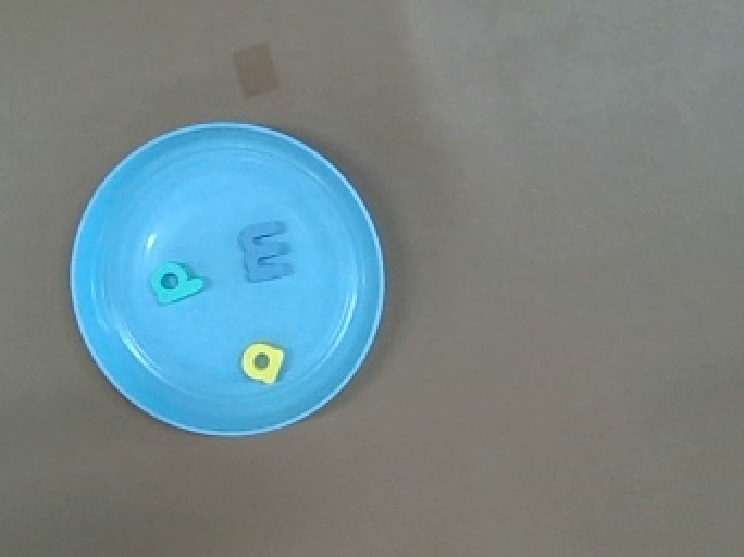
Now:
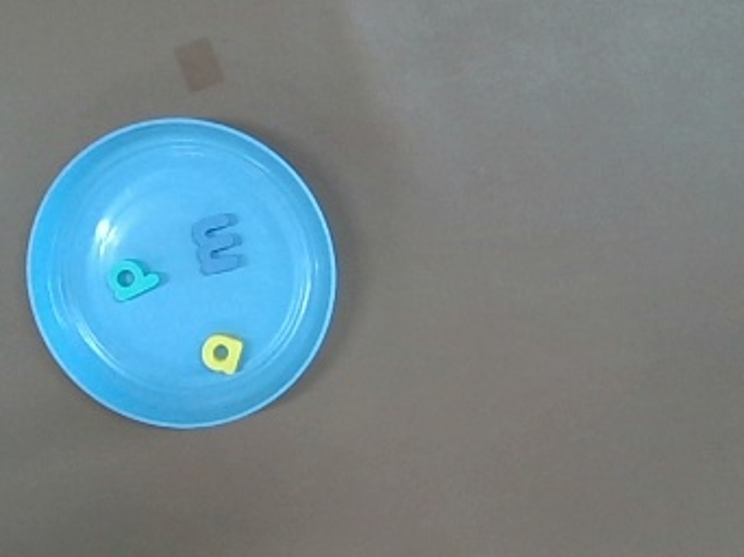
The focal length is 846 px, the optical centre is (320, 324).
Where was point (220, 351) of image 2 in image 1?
[261, 360]
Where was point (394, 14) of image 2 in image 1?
[455, 30]
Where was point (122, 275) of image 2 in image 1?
[166, 278]
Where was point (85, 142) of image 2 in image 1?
[137, 142]
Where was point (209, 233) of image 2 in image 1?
[257, 240]
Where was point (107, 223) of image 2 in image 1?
[154, 224]
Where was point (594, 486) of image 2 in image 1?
[631, 514]
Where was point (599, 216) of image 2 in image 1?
[649, 242]
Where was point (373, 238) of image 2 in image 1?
[421, 253]
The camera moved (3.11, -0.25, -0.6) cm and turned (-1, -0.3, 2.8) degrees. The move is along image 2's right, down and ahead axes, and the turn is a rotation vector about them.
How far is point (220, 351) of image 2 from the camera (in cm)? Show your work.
Match in image 1: (261, 360)
Lens distortion: small
With the camera's turn undone = (261, 360) rotated by (1, 0.3, -2.8) degrees = (267, 348)
Parallax in x = 267 - 220 = 47 px
Pixels from centre = 267 - 320 = -53 px
Depth = (focal length * move right - pixels from centre * move ahead) / parallax = (846 * 3.11 - (-53) * (-0.6)) / 47 = (2631.06 - 31.8) / 47 = 2599.26 / 47 = 55.3 cm
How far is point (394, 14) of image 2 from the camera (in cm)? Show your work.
Match in image 1: (455, 30)
Lens distortion: small
With the camera's turn undone = (455, 30) rotated by (1, 0.3, -2.8) degrees = (445, 7)
Parallax in x = 445 - 394 = 51 px
Pixels from centre = 445 - 320 = 125 px
Depth = (focal length * move right - pixels from centre * move ahead) / parallax = (846 * 3.11 - 125 * (-0.6)) / 51 = (2631.06 - (-75)) / 51 = 2706.06 / 51 = 53.1 cm
